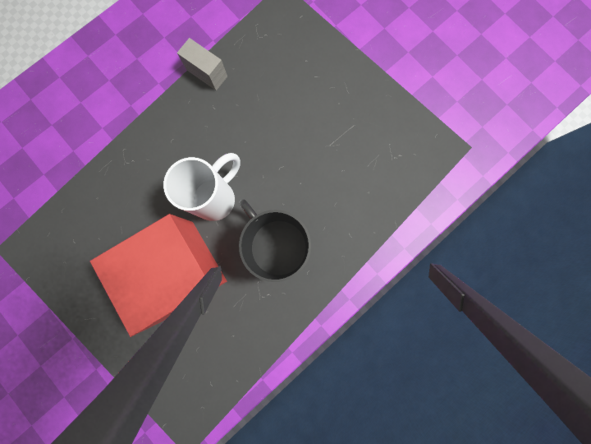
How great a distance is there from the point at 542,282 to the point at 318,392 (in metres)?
0.672

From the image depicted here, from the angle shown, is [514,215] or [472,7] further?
[514,215]

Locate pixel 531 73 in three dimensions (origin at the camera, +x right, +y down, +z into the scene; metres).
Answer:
(0.391, -0.246, 0.500)

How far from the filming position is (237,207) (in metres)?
0.471

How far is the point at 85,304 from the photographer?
0.453 metres

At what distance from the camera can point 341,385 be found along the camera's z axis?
854mm

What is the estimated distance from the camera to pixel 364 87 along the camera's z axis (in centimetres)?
49.5

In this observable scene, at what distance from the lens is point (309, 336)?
449mm

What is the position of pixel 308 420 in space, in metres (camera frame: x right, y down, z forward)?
(0.035, 0.544, 0.828)

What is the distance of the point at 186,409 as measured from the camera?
0.436m

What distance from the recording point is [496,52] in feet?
1.654

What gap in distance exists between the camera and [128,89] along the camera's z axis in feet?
1.619

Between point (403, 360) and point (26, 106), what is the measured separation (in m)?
0.899

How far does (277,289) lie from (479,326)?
0.381m

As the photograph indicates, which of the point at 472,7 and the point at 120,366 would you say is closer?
the point at 120,366

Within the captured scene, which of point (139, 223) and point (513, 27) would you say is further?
point (513, 27)

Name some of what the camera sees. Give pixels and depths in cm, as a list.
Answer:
- mug (199,186): 47.1 cm
- block (203,64): 45.3 cm
- box (153,271): 37.0 cm

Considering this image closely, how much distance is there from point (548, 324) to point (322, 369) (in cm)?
73.9
